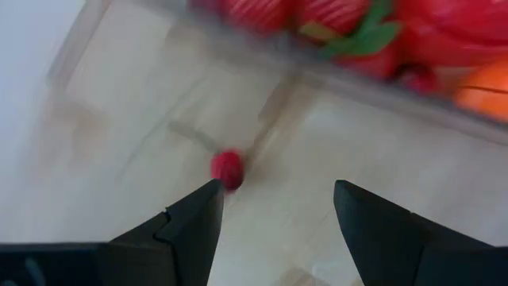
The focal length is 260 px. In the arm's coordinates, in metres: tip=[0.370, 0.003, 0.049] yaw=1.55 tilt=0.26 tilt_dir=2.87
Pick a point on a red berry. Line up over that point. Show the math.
Red berry: pixel (226, 166)
Going straight down, the gripper lands at: (269, 170)
Error right in the picture ≈ -0.024 m
Error up in the picture ≈ 0.005 m
Picture right, in the arm's axes = (cos(yaw), sin(yaw)) = (cos(1.55), sin(1.55)) = (0.021, 1.000)
Picture up, in the arm's axes = (-sin(yaw), cos(yaw)) = (-1.000, 0.021)
Move = error right * picture right + error up * picture up = -0.024 * (0.021, 1.000) + 0.005 * (-1.000, 0.021) = (-0.006, -0.024) m
New position = tip + move = (0.370, 0.003) + (-0.006, -0.024) = (0.364, -0.021) m
Distance to move = sqrt((-0.006)^2 + (-0.024)^2) = 0.025 m
Lined up before moving (within 0.02 m)? 0.025 >= 0.02, so no
